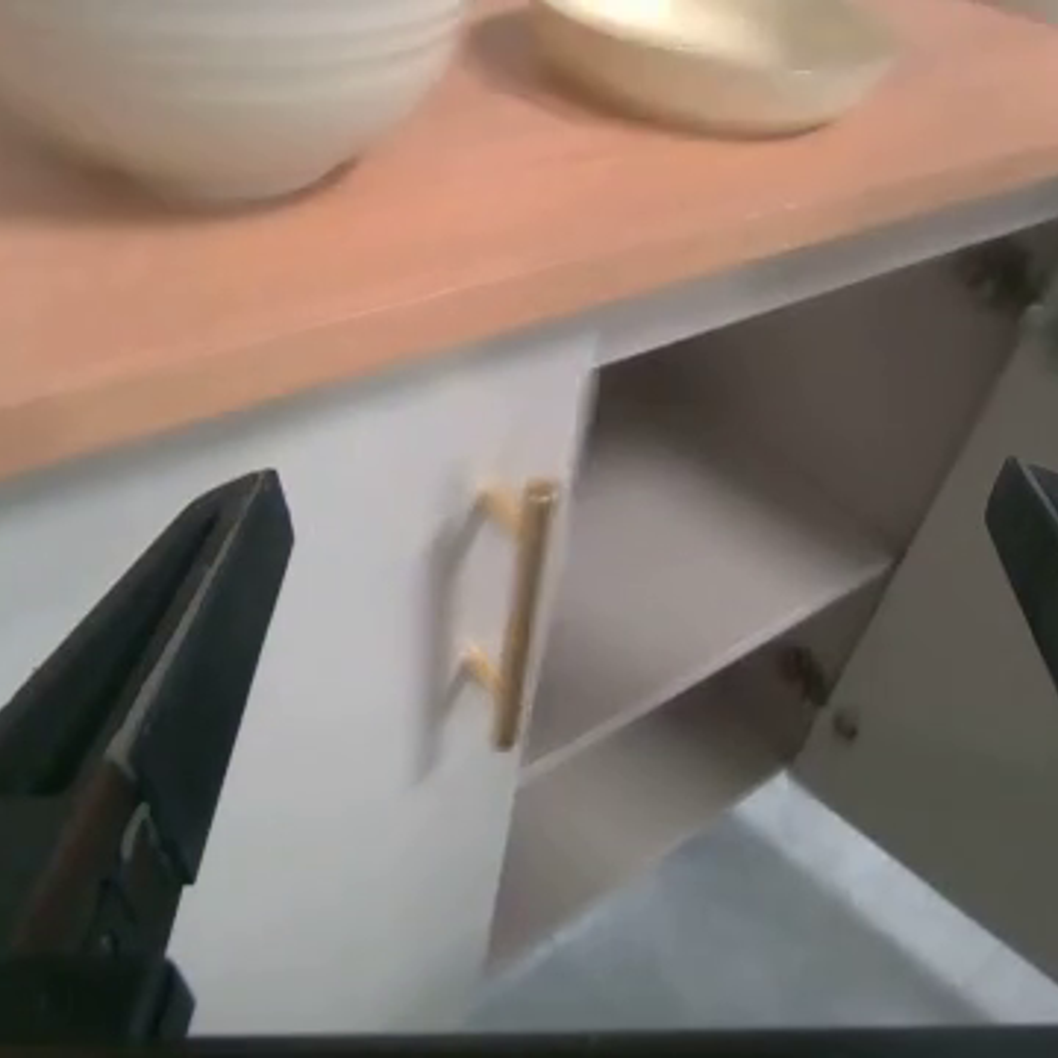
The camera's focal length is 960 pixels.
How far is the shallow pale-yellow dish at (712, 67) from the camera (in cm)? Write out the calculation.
Real size ≈ 11.5 cm
Edges: (556, 67), (889, 67)
Size in the image = 889 - 556 = 333 px
Depth = focal length × real size / size in the image = 960 × 11.5 / 333 = 33.2 cm
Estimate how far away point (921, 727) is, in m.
0.783
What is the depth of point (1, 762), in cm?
7.8
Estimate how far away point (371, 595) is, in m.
0.298
